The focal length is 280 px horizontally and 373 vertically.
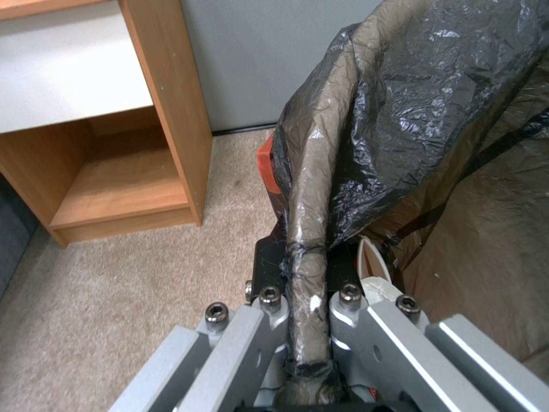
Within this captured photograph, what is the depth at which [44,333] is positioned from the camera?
0.627 m

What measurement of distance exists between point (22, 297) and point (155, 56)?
0.569 meters

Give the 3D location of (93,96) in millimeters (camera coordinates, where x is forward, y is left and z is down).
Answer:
(545, 356, -165)

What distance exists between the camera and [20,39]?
0.473m

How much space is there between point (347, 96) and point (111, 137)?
3.195 feet

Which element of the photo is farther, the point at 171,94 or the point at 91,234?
the point at 91,234

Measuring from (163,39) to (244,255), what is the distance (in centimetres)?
40.7

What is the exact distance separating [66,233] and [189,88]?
1.455 ft

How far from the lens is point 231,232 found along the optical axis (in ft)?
2.391

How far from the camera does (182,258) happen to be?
2.295ft

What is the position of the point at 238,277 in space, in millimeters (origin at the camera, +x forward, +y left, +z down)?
(654, 83, 121)

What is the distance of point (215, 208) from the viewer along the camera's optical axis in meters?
0.782

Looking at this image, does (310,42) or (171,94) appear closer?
(171,94)

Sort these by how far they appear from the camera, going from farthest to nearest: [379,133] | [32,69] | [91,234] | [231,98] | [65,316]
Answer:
1. [231,98]
2. [91,234]
3. [65,316]
4. [32,69]
5. [379,133]

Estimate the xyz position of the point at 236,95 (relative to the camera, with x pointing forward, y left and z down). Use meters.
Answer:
(0.896, 0.121, -0.271)

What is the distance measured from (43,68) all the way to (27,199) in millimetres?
294

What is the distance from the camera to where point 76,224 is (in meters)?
0.719

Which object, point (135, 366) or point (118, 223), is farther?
point (118, 223)

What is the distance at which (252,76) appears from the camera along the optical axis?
2.825 ft

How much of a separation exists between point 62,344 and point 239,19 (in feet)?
2.392

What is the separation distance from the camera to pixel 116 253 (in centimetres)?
73.1

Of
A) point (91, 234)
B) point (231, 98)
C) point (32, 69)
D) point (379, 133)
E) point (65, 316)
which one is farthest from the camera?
point (231, 98)

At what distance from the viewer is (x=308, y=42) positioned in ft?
2.606
